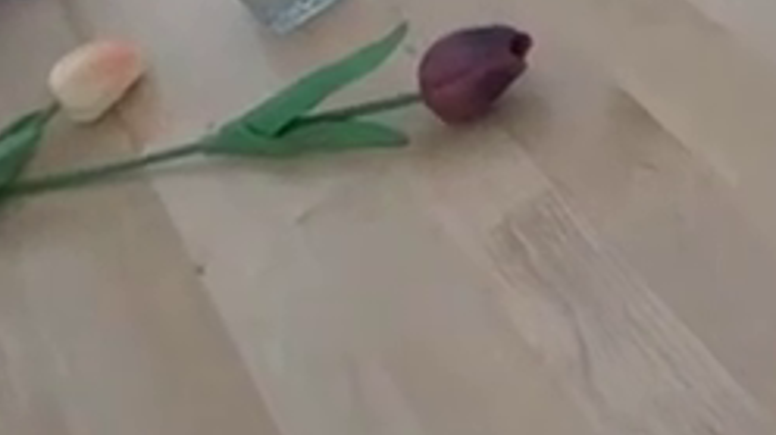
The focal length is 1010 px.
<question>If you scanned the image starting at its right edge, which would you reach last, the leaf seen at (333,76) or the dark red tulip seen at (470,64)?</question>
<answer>the leaf</answer>
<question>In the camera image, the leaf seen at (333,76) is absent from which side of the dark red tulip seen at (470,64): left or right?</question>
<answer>right</answer>
